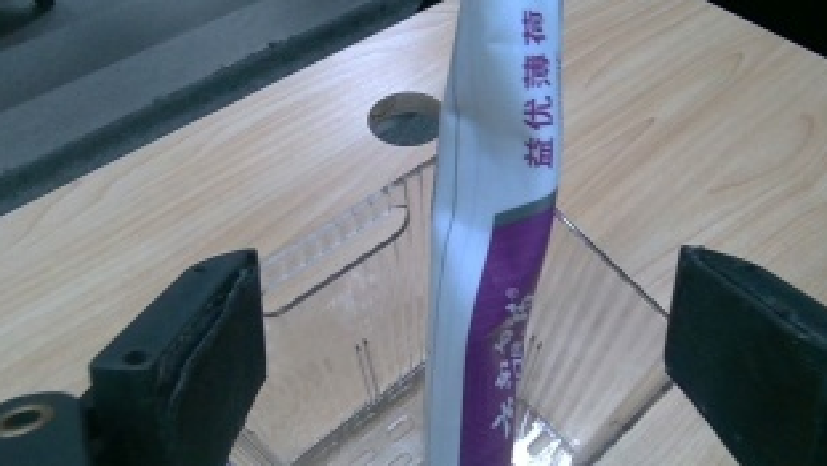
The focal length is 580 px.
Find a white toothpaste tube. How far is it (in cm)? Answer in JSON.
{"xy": [503, 110], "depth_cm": 14.3}
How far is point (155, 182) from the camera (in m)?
0.33
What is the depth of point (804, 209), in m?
0.30
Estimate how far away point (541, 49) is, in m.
0.14
